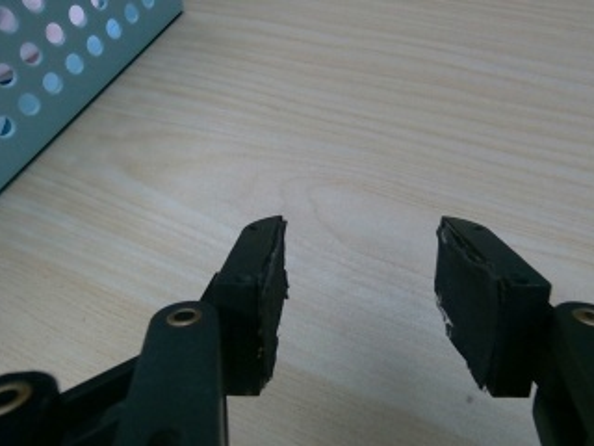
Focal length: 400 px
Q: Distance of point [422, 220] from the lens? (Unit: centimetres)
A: The depth is 16.2cm.
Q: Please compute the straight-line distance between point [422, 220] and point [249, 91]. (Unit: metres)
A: It comes to 0.114m.
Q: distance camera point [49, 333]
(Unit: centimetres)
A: Close to 15.5cm.
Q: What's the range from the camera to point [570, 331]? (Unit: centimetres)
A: Its depth is about 6.0cm.
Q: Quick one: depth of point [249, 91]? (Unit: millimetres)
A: It's about 213mm away.
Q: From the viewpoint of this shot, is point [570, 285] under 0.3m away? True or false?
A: true
